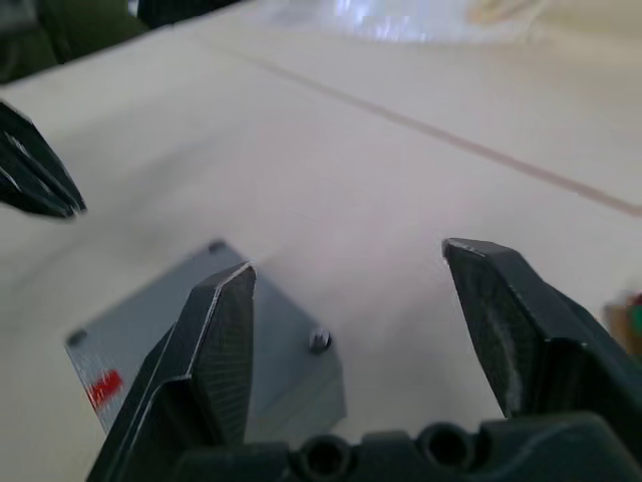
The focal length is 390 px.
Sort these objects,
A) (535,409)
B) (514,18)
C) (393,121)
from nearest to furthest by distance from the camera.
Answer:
(535,409), (393,121), (514,18)

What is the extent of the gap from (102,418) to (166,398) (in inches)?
2.61

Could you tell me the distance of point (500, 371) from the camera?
0.075 metres

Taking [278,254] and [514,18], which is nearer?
[278,254]

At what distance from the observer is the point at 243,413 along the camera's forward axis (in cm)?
7.8

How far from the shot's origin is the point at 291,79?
378mm

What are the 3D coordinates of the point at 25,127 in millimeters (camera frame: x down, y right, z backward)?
(-43, -114, -149)

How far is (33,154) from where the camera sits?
0.150 metres

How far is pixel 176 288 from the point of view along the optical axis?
0.456 feet

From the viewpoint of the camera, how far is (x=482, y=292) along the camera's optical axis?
8.1 centimetres

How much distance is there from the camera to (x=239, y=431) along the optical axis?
0.074 m

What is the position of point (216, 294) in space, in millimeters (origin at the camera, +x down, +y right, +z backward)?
(11, -21, -77)

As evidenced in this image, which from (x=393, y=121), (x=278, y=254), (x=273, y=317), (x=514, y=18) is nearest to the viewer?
(x=273, y=317)

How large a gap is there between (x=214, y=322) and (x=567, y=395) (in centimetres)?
6.1

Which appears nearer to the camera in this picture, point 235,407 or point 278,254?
point 235,407

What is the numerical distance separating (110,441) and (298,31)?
50.2 centimetres

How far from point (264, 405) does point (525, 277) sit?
0.237 feet

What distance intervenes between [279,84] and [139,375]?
0.351 meters

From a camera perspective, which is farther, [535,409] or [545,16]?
[545,16]

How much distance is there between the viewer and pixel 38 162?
0.151 m

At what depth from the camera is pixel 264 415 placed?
0.104m

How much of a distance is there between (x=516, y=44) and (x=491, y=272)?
42.9 centimetres

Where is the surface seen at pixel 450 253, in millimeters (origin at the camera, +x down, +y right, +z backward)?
(4, 34, -103)
